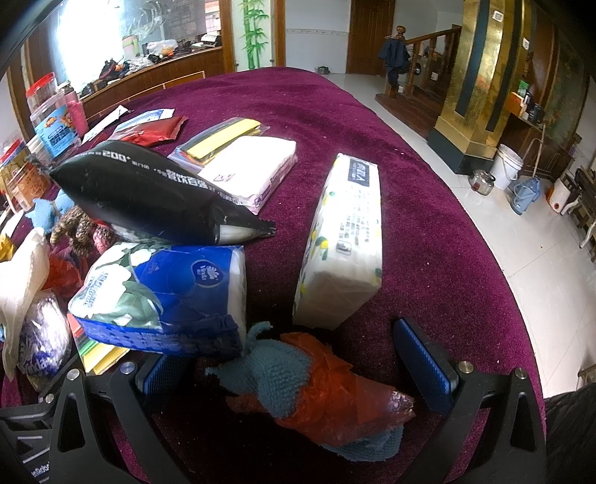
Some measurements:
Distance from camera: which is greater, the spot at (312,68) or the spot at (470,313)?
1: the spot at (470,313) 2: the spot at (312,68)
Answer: 2
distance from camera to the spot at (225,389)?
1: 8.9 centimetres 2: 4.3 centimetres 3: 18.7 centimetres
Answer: 1
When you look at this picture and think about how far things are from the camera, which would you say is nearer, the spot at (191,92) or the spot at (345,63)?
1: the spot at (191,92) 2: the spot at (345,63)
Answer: 1
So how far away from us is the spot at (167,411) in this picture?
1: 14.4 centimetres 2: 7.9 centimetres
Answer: 2
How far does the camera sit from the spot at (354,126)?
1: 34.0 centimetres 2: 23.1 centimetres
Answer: 2
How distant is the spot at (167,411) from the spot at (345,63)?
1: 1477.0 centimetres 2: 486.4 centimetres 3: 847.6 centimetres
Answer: 2
